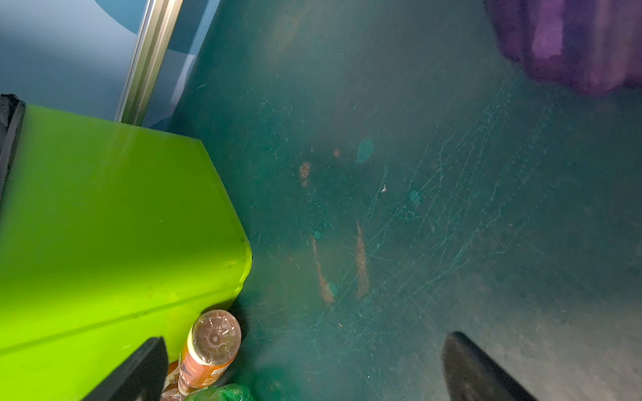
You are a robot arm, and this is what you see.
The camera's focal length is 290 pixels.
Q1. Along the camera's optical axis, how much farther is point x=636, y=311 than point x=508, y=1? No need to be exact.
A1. From the viewpoint, point x=636, y=311 is farther than point x=508, y=1 by approximately 4 centimetres.

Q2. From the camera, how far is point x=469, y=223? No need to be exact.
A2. From the viewpoint of this photo, point x=469, y=223 is 19 centimetres away.

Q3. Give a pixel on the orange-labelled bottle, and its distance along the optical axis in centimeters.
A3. x=211, y=350, 31 centimetres

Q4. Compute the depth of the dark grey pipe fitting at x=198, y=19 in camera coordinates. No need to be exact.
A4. I don't see the dark grey pipe fitting anywhere in the frame.

